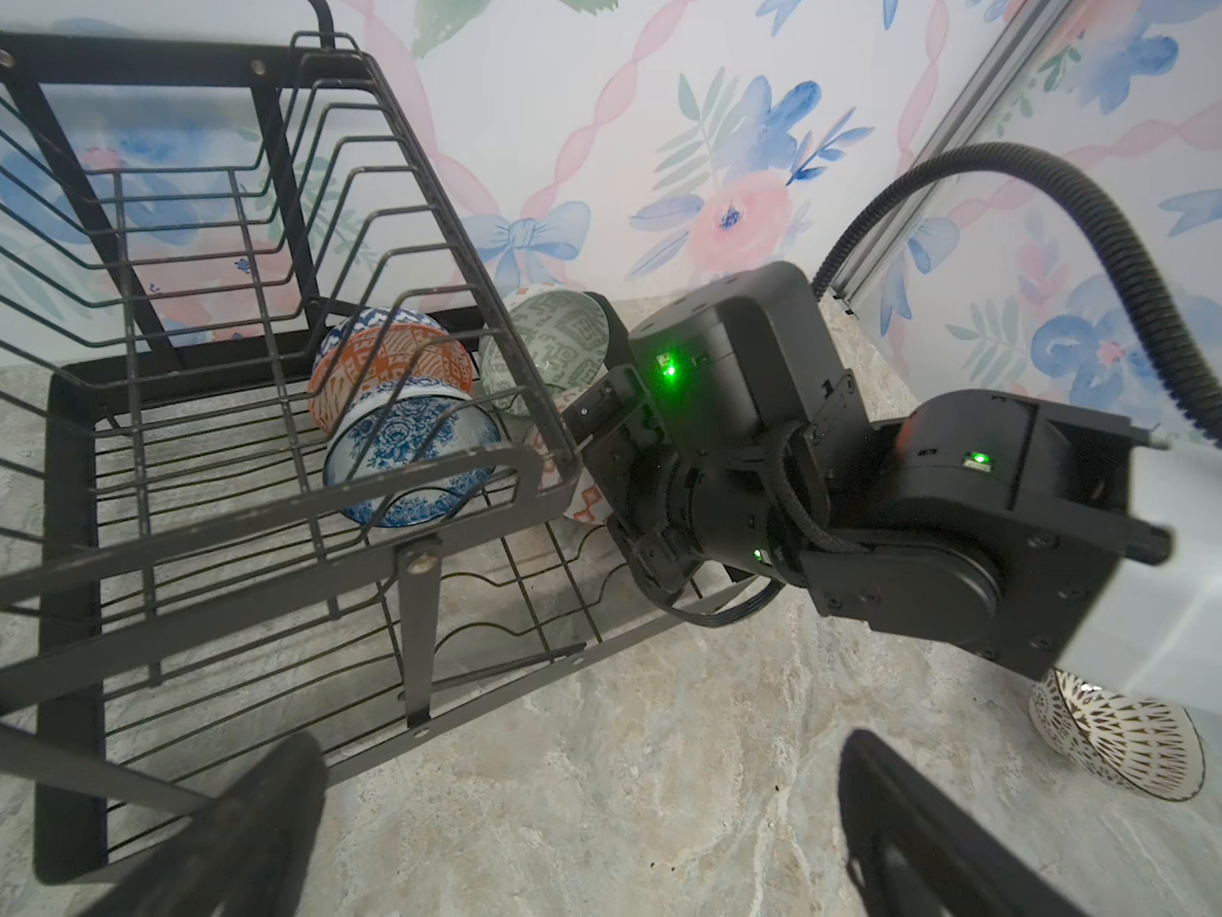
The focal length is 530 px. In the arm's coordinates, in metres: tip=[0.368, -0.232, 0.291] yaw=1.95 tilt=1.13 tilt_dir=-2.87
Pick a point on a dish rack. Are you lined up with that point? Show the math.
Dish rack: pixel (75, 447)
Where the gripper would land if lowered vertically: (473, 855)
Offset right in the picture ≈ -0.278 m
Offset up in the picture ≈ 0.199 m
Picture right, in the arm's axes = (cos(yaw), sin(yaw)) = (cos(1.95), sin(1.95)) = (-0.370, 0.929)
Picture up, in the arm's axes = (-sin(yaw), cos(yaw)) = (-0.929, -0.370)
Move = offset right · picture right + offset up · picture up = -0.278 · (-0.370, 0.929) + 0.199 · (-0.929, -0.370) = (-0.082, -0.332) m
Target = tip + move = (0.368, -0.232) + (-0.082, -0.332) = (0.286, -0.564) m
Length of the move = √((-0.082)² + (-0.332)²) = 0.342 m
Lined up (within 0.02 m)? 0.342 ≥ 0.02, so no
